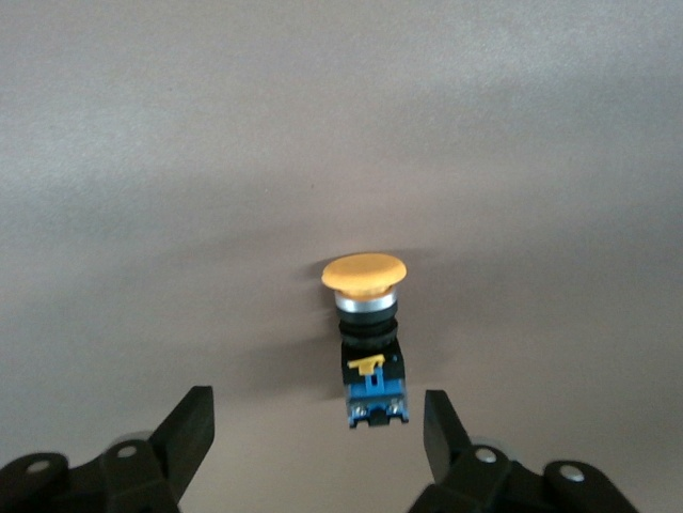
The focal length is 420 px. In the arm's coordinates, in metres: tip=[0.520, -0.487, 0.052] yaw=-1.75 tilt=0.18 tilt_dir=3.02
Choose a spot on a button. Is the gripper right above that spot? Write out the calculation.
Button: at (367, 337)
Spot straight below the gripper: (324, 347)
Offset right in the image ≈ 0.022 m
Offset up in the image ≈ 0.019 m
Image right, in the arm's axes = (cos(yaw), sin(yaw)) = (cos(-1.75), sin(-1.75)) = (-0.178, -0.984)
Image up, in the arm's axes = (-sin(yaw), cos(yaw)) = (0.984, -0.178)
Move = offset right × image right + offset up × image up = 0.022 × (-0.178, -0.984) + 0.019 × (0.984, -0.178) = (0.015, -0.025) m
Target = tip + move = (0.520, -0.487) + (0.015, -0.025) = (0.535, -0.512) m
Length of the move = √(0.015² + (-0.025)²) = 0.029 m
Lined up (within 0.02 m)? 0.029 ≥ 0.02, so no
